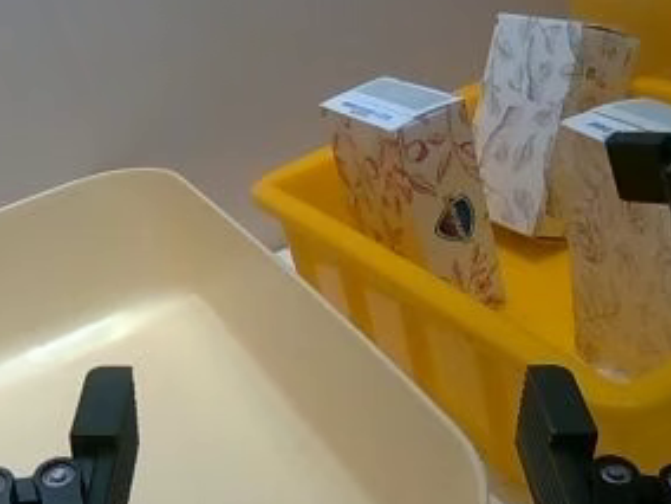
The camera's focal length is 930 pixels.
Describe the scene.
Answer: A yellow bin holding patterned cardboard boxes sits beside an empty cream-colored bin, in front of a plain wall. Black gripper parts show at the edges of the view.
So how far away from us is point [20, 377] in this picture? Give it in centimeters. Answer in a sentence.
Answer: Measured from the camera, point [20, 377] is 45.8 centimeters away.
Estimate depth: the cream bin near [20, 292]. Give it in centimeters. Answer in a sentence.
Answer: In camera coordinates, the cream bin near [20, 292] has a depth of 46.3 centimeters.
What's the depth of point [275, 225] in this frame? Give it in centimeters. Answer in a sentence.
Answer: The range from the camera to point [275, 225] is 52.2 centimeters.
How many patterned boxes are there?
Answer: There are three patterned boxes.
Tell me how far into the scene point [95, 256] sits, measured from the camera. Give it in centimeters. Answer in a sentence.
Answer: Looking through the camera, point [95, 256] is about 47.1 centimeters away.
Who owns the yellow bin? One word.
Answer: Unknown
